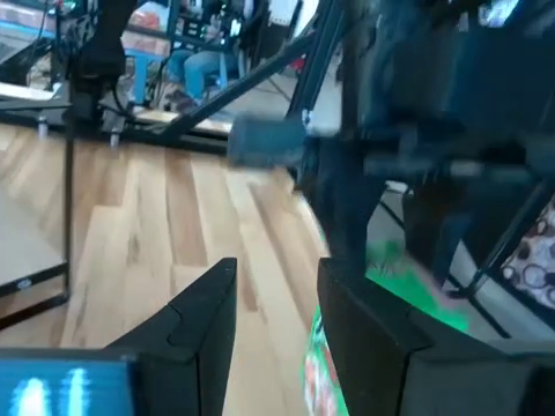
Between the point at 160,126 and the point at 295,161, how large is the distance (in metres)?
0.507

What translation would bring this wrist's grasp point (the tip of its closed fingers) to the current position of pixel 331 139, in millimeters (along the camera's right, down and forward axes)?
(24, -54, 76)

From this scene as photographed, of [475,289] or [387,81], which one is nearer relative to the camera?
[387,81]

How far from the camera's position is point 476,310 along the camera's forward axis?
2152mm

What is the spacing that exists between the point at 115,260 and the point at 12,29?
149.8cm

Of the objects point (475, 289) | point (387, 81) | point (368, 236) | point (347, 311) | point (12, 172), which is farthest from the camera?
point (475, 289)

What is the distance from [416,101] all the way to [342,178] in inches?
1.89

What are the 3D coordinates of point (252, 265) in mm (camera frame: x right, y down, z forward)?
(-30, 67, 439)

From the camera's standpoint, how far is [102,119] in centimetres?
59.7

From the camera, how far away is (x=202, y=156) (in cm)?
65.6

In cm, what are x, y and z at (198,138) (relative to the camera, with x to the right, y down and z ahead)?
(-14.4, -12.6, 66.9)

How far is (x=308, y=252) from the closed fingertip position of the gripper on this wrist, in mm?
389

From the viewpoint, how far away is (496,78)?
0.150 meters

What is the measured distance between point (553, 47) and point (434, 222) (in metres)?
0.091

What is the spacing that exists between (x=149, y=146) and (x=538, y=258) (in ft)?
6.920

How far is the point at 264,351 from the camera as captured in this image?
0.337 meters

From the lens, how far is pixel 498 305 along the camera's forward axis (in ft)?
6.998

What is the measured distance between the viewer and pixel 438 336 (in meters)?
0.065

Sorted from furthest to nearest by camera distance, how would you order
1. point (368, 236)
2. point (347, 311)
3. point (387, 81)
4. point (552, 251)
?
point (552, 251)
point (368, 236)
point (387, 81)
point (347, 311)

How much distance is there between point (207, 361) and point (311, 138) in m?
0.139

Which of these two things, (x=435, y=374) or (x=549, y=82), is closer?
(x=435, y=374)

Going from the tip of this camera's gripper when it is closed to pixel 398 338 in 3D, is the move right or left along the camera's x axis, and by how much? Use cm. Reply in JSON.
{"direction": "right", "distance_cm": 1.9}

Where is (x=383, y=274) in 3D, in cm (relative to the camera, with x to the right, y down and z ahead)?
(5.7, 3.6, 20.8)

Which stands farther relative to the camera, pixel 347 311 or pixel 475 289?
pixel 475 289

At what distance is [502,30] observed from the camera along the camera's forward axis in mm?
143

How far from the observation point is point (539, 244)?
6.597 feet

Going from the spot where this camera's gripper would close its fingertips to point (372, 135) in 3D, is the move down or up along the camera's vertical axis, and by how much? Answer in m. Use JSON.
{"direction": "up", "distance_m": 0.056}
